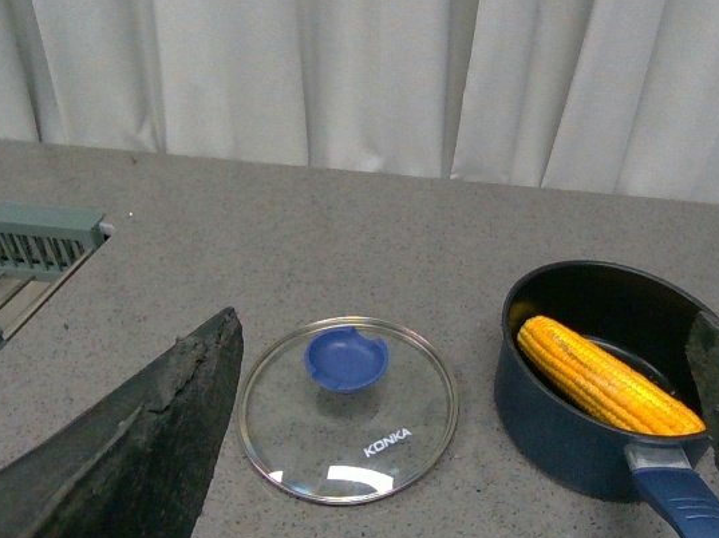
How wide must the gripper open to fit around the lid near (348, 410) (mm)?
Approximately 170 millimetres.
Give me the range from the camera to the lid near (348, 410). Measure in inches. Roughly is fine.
It's roughly 16 inches from the lens.
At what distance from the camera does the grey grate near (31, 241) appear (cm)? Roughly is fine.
About 61 centimetres from the camera.
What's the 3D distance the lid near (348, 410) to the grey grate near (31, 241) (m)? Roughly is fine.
Approximately 0.46 metres.
